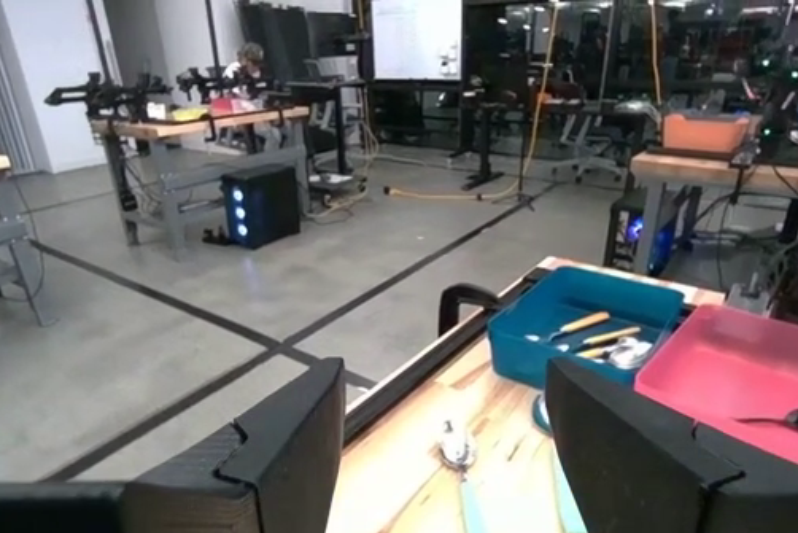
Query: Seen from the wrist camera, if the arm fetches the teal-handled spoon seen at [458, 447] and brings it back to the gripper's starting point, is the trip back a move to the left?
A) no
B) yes
Result: B
Query: From the camera's view, which side of the gripper, right or left, is opposite the side the teal-handled spoon seen at [458, 447] is on?
A) left
B) right
Result: A
